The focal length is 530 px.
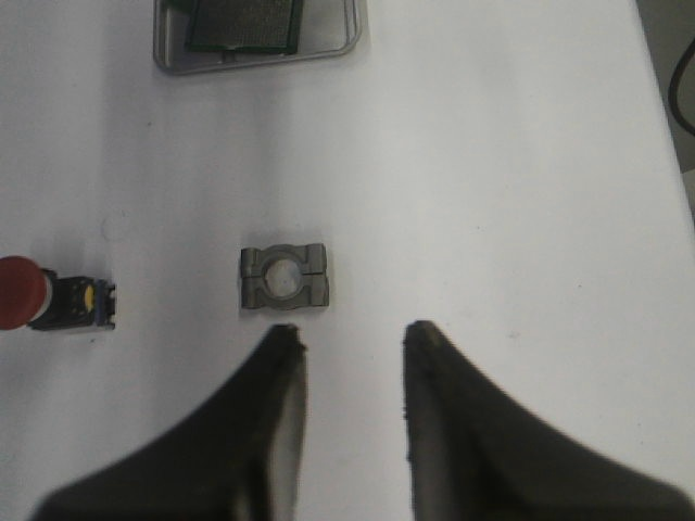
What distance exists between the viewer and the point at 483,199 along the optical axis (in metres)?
0.330

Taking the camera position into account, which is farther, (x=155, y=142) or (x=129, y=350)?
(x=155, y=142)

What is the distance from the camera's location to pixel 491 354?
1.006 feet

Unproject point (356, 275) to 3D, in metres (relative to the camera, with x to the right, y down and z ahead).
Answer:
(0.005, 0.024, 0.327)

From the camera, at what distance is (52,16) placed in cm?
40.5

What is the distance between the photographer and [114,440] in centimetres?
32.0

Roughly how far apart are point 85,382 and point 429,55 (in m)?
0.304

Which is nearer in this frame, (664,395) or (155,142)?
(664,395)

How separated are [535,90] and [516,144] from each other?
1.56 inches

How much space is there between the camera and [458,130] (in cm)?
34.3

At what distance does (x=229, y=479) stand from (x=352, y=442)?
25.9 centimetres

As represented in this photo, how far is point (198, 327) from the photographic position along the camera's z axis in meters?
0.331

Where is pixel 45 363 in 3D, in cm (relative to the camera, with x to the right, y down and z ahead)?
(-19.0, 7.9, 33.7)

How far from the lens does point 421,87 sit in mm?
354

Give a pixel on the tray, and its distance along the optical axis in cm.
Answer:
(255, 60), 37.1 cm

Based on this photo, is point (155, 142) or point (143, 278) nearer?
point (143, 278)

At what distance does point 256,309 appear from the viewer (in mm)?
329

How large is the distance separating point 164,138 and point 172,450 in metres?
0.328
